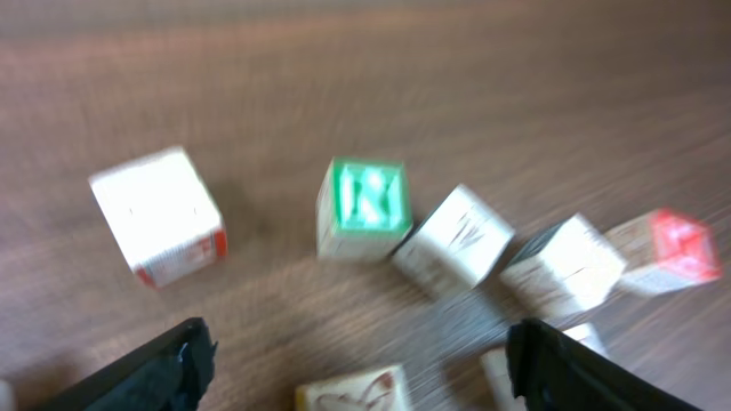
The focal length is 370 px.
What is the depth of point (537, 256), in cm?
15.6
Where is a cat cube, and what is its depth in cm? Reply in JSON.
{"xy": [151, 193], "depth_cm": 11.9}
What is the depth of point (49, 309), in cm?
12.4
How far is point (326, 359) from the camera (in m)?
0.141
